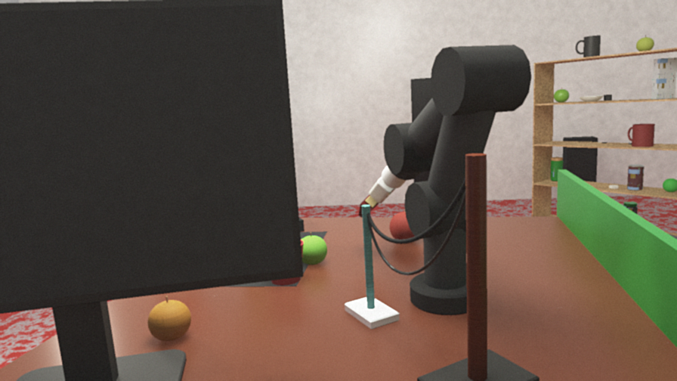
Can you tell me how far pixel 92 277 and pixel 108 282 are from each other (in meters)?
0.019

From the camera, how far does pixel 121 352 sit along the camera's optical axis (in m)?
0.716

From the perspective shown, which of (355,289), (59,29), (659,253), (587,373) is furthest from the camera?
(355,289)

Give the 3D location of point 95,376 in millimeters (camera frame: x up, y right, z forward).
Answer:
(-234, -307, 604)

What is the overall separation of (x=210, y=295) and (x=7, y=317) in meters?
2.080

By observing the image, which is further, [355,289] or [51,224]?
[355,289]

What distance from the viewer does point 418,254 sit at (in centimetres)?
108.1

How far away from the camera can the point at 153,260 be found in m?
0.584

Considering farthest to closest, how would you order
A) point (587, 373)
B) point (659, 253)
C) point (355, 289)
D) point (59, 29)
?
1. point (355, 289)
2. point (659, 253)
3. point (587, 373)
4. point (59, 29)

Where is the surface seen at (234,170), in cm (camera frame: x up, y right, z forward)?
(2.4, -12.7, 58.4)

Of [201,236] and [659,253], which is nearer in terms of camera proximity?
[201,236]

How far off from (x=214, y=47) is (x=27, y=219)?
0.958 ft

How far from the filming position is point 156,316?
721mm

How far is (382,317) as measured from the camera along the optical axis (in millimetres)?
748

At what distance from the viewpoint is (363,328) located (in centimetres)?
74.6

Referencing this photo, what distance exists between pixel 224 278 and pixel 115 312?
1.248ft

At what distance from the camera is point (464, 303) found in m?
0.767

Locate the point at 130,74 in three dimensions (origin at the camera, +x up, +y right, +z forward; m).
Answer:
(0.132, -0.237, 0.544)

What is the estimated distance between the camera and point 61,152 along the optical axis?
0.544m

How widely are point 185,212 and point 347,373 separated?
29.4 centimetres

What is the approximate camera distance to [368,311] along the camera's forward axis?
77.2 cm

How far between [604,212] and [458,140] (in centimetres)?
43.8

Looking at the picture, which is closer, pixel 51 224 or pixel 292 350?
pixel 51 224
